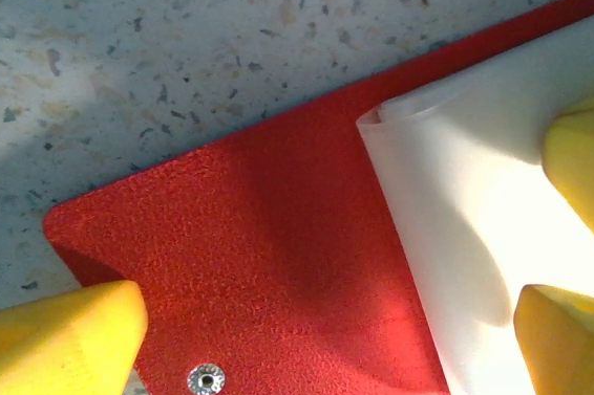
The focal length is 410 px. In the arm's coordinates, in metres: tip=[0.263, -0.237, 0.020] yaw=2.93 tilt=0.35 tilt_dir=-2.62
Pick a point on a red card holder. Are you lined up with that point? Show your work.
Red card holder: at (248, 219)
Going straight down, the gripper lands at: (317, 284)
Offset right in the image ≈ -0.016 m
Offset up in the image ≈ 0.019 m
Image right, in the arm's axes = (cos(yaw), sin(yaw)) = (cos(2.93), sin(2.93)) = (-0.978, 0.210)
Image up, in the arm's axes = (-sin(yaw), cos(yaw)) = (-0.210, -0.978)
Move = offset right · image right + offset up · image up = -0.016 · (-0.978, 0.210) + 0.019 · (-0.210, -0.978) = (0.012, -0.022) m
Target = tip + move = (0.263, -0.237) + (0.012, -0.022) = (0.275, -0.259) m
Distance to move = √(0.012² + (-0.022)²) = 0.025 m
Lined up (within 0.02 m)? 0.025 ≥ 0.02, so no
